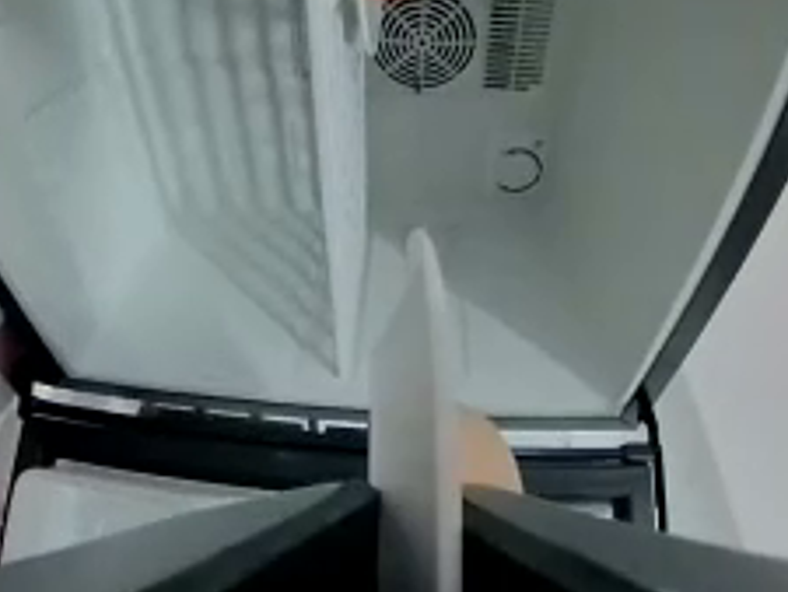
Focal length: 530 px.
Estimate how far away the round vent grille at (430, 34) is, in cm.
39.4
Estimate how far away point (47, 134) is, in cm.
30.9
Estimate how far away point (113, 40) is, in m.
0.377
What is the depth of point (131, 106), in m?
0.415
